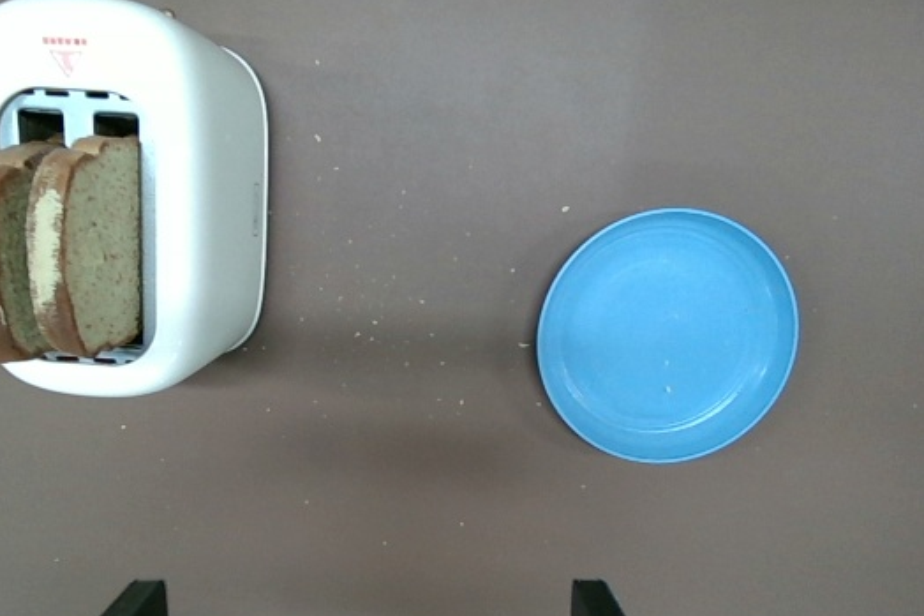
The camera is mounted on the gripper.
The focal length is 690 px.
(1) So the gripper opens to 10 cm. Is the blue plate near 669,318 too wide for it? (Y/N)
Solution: Y
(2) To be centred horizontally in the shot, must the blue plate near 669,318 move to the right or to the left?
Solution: left
